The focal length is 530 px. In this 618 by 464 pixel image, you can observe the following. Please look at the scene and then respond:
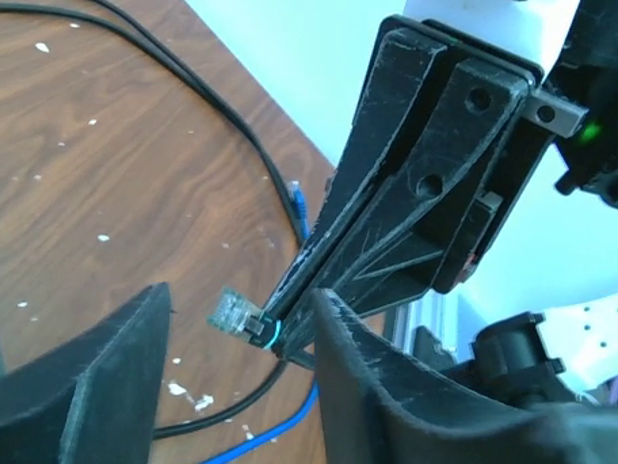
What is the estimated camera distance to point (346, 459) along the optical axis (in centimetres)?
9.3

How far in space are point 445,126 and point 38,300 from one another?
0.260 meters

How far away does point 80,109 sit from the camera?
415mm

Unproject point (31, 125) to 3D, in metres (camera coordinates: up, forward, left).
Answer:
(0.078, 0.370, 0.204)

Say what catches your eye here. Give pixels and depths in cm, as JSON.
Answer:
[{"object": "plug", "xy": [231, 311], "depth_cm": 15.3}]

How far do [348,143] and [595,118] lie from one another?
0.461ft

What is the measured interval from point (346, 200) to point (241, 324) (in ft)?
0.216

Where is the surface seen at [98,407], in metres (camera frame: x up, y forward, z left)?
(-0.028, 0.083, 0.034)

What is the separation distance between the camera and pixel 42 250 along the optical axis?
33.0cm

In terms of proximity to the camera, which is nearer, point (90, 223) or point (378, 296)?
point (378, 296)

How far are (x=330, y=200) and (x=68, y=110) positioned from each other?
0.982ft

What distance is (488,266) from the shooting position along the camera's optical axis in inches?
32.56

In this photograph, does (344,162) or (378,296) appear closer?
(344,162)

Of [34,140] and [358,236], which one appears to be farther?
[34,140]

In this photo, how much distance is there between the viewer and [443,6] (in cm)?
19.3

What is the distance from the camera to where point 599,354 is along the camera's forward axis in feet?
1.524

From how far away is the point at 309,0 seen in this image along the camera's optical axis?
673 millimetres

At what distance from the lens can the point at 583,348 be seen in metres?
0.473
